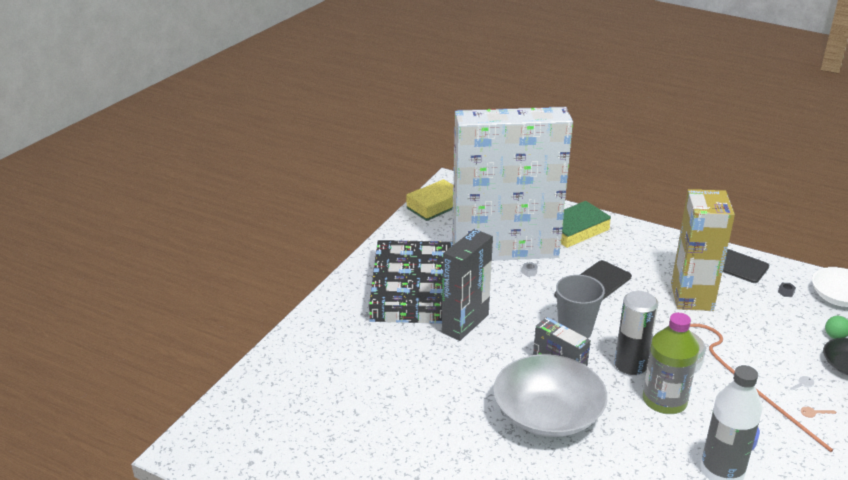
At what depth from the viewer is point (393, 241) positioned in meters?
1.793

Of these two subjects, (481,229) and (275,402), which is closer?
(275,402)

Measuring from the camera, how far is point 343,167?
11.042 feet

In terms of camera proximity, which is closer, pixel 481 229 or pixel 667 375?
pixel 667 375

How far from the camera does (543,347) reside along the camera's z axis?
5.084 feet

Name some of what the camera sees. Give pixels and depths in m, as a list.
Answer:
- box [466,284]: 1.564 m

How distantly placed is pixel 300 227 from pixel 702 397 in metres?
1.766

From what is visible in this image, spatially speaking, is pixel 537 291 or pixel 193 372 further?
pixel 193 372

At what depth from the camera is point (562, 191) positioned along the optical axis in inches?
68.45

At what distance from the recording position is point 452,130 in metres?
3.600

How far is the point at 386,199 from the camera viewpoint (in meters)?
3.190

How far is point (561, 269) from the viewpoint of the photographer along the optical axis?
5.868 feet

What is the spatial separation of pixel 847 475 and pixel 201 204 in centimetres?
226.1

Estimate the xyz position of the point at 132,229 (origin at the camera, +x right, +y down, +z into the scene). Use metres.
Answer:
(-0.905, -0.033, 3.033)

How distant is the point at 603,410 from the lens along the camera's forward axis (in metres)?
1.415

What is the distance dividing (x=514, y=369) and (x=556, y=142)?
418mm

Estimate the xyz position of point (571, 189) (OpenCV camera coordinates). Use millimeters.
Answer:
(490, -168, 3249)

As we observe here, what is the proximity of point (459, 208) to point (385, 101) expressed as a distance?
2128 millimetres
